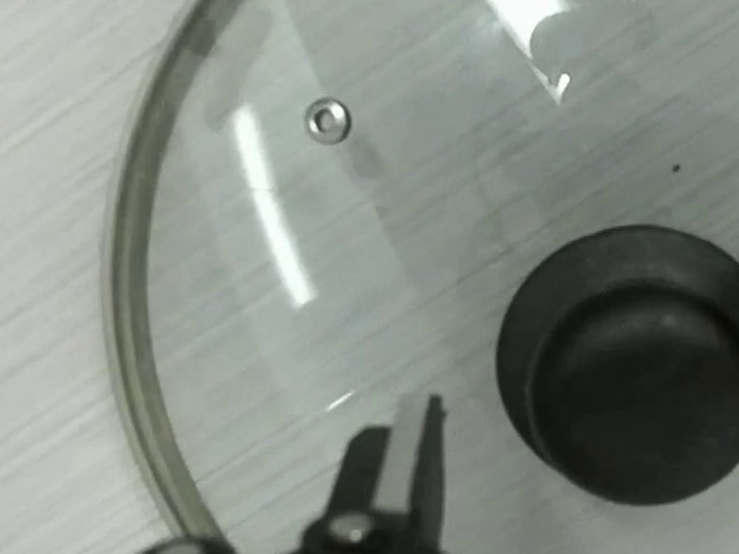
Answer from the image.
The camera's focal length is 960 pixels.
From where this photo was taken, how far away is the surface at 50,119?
9.9 inches
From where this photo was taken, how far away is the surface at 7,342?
10.5 inches
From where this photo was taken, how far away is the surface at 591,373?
7.2 inches
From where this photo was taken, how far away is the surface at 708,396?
7.0 inches
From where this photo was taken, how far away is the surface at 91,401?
10.5 inches
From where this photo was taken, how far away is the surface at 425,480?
5.2 inches
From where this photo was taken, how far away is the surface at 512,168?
9.1 inches
